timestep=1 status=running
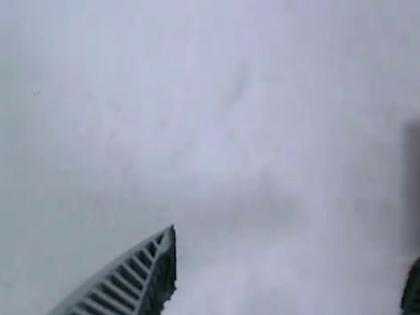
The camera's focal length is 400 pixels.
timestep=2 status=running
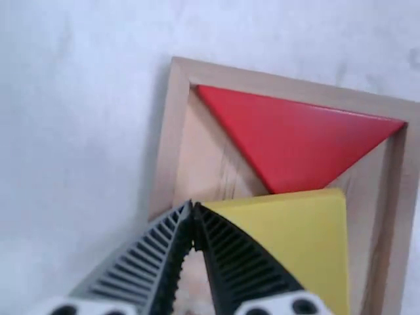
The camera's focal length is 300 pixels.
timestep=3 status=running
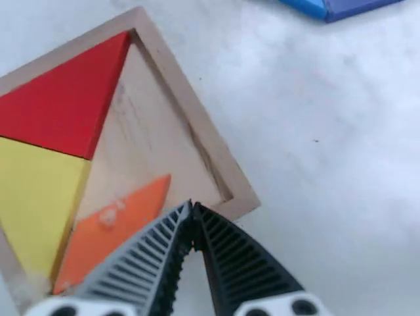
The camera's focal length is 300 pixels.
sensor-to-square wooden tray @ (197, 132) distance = 15 cm
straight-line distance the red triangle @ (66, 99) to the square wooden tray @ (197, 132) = 7 cm
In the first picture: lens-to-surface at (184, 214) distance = 16 cm
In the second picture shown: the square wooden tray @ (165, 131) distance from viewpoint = 13 cm
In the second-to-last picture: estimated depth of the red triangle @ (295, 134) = 13 cm
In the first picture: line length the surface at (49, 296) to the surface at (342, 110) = 14 cm
